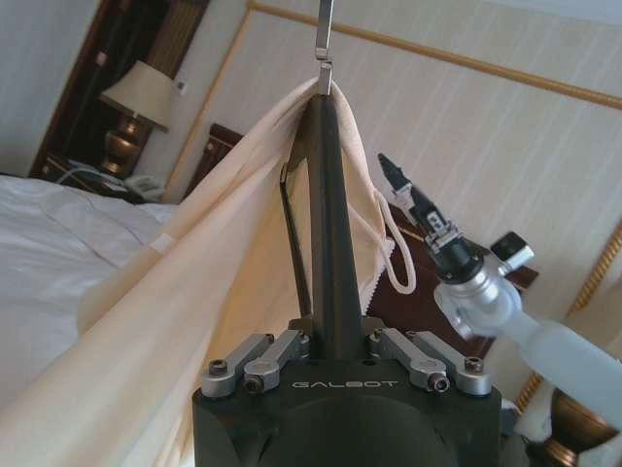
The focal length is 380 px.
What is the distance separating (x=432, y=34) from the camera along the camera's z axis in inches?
76.18

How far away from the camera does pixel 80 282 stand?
93.3 cm

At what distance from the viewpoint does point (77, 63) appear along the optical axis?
10.396 feet

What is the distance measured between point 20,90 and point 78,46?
23.02 inches

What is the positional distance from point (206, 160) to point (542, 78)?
1.832m

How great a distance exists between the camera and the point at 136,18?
3.250 meters

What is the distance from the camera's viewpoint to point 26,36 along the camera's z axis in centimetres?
286.7

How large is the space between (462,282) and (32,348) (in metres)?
0.720

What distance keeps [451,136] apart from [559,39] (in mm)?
605

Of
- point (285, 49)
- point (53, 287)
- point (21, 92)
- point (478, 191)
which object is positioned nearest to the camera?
point (53, 287)

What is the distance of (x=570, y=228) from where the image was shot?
158.9 cm

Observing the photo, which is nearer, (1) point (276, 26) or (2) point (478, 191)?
(2) point (478, 191)

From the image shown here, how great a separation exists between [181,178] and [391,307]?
5.246ft

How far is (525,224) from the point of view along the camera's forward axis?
1662 mm

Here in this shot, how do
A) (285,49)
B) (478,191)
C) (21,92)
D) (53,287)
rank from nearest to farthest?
(53,287) < (478,191) < (285,49) < (21,92)

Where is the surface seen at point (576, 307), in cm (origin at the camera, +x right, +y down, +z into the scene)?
(104.7, 27.5, 150.9)

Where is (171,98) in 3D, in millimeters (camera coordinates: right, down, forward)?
(-985, -974, 2655)

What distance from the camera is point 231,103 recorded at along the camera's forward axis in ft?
7.963

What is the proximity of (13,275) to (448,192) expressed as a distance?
5.437ft

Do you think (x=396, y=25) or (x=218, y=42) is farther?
(x=218, y=42)

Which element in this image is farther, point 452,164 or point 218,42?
point 218,42

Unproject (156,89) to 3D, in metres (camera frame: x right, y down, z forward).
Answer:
(-0.965, -0.925, 2.356)

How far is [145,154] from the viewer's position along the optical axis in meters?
2.699
